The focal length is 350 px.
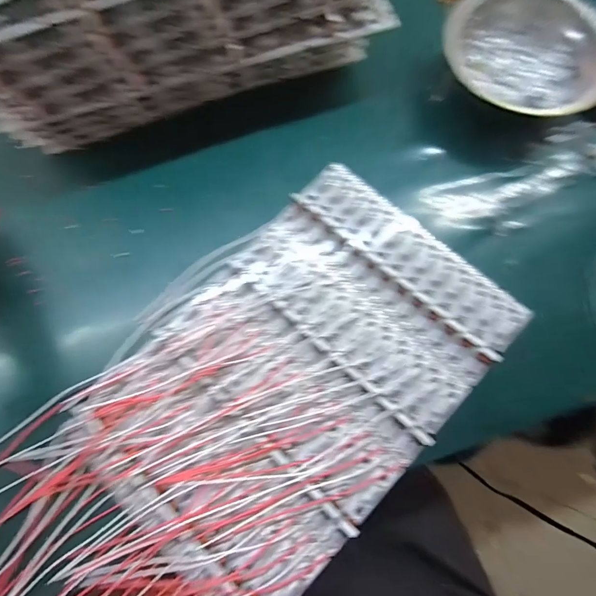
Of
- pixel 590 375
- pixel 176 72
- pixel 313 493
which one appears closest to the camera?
pixel 313 493

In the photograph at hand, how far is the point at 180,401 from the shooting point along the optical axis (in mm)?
253

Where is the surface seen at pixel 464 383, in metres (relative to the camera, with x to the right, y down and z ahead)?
(0.119, 0.062, 0.258)

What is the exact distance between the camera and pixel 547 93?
0.315 metres

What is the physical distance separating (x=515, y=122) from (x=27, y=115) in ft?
1.285

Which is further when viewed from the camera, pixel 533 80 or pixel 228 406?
pixel 533 80

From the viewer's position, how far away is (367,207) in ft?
0.960

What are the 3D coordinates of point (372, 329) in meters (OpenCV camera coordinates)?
(0.054, 0.024, 0.264)

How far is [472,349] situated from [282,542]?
0.613ft

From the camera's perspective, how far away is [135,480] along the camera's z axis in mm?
230

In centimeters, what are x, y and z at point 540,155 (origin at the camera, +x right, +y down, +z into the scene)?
(21.4, -12.6, 32.5)

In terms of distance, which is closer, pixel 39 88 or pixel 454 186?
pixel 39 88

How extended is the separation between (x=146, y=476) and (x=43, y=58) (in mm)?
283

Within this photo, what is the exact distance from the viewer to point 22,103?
235 millimetres

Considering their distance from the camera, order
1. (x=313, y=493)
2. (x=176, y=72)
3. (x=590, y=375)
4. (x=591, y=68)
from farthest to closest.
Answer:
(x=590, y=375) → (x=591, y=68) → (x=176, y=72) → (x=313, y=493)

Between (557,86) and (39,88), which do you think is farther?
(557,86)

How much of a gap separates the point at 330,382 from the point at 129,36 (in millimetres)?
271

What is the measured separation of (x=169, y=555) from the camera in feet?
0.749

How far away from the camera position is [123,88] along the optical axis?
256mm

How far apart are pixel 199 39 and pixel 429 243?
0.746ft

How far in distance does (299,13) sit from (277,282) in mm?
196

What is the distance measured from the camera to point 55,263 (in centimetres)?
30.0

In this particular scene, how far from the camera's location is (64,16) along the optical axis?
203mm
